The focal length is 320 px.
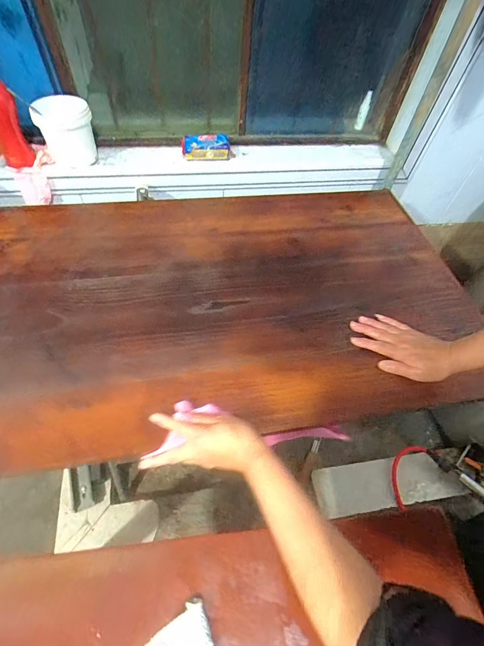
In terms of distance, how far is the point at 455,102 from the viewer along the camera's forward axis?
83.6 cm

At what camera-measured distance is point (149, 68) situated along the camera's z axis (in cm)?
105.5

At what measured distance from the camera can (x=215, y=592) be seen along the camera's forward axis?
400mm

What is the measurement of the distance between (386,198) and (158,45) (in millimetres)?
800

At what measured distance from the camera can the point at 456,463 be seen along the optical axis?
1.10m

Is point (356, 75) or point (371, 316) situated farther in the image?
point (356, 75)

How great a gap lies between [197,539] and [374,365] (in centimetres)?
37.3

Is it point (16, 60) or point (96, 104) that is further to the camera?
point (96, 104)

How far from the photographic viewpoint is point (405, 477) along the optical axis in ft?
3.62

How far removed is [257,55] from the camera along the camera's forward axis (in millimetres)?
812

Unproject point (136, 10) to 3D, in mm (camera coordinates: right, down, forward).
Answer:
(-299, -884, 914)

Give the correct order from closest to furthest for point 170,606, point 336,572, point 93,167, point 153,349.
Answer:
1. point 336,572
2. point 170,606
3. point 153,349
4. point 93,167

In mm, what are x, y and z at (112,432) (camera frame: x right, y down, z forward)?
(-184, 156, 458)

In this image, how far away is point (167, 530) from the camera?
0.97 metres

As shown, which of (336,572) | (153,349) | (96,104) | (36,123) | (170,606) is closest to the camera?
(336,572)

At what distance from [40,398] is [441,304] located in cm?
72.4

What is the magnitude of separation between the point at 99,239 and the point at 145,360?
31.2 centimetres

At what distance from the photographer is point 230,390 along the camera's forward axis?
1.660 ft

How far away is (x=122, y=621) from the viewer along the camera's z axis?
1.259 ft

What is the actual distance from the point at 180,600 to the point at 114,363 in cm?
32.9

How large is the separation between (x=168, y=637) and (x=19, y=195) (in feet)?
3.24

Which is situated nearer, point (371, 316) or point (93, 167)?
point (371, 316)

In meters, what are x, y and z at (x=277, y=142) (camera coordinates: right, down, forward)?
(0.107, -0.541, 0.966)
